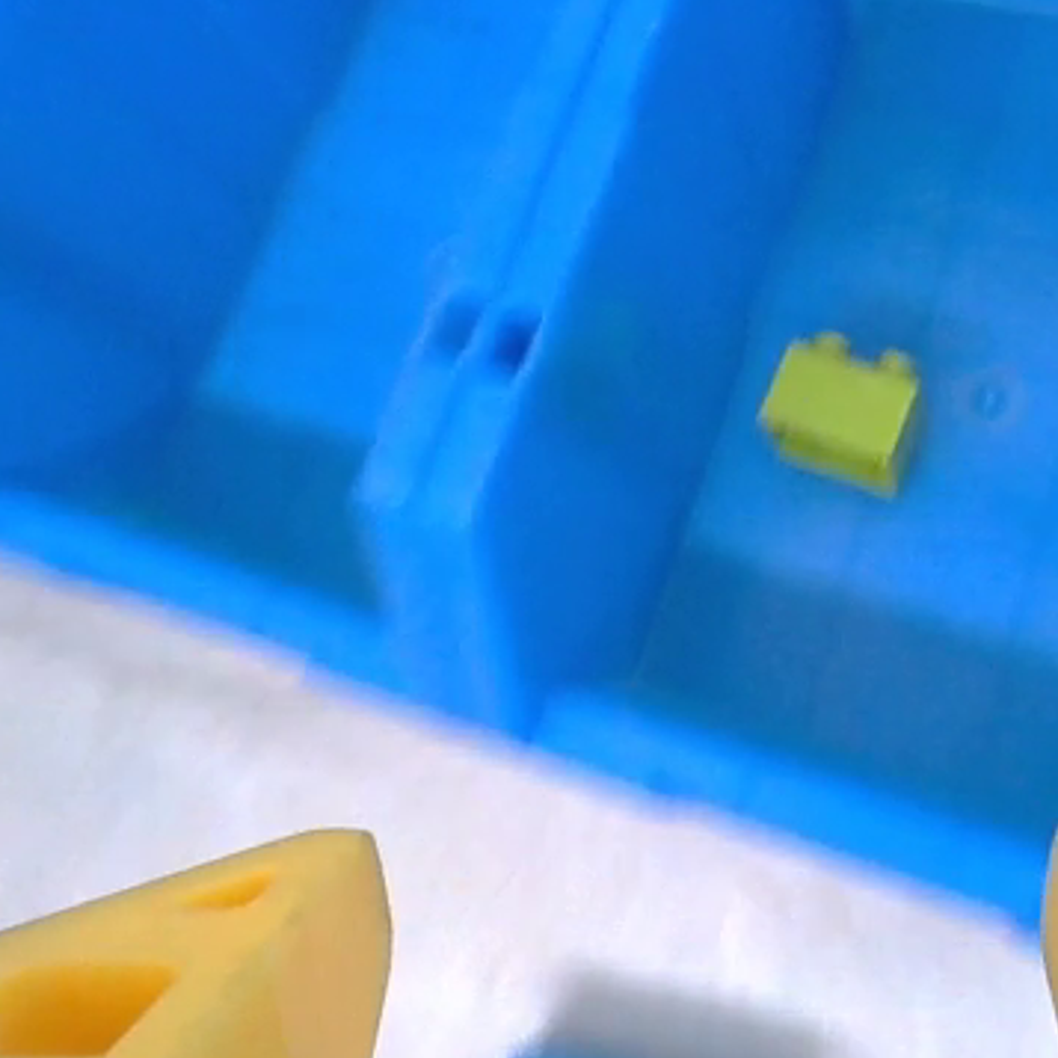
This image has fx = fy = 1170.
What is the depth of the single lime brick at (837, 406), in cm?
26.7
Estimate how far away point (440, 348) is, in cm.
19.7
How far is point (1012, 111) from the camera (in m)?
0.31
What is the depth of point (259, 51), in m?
0.33
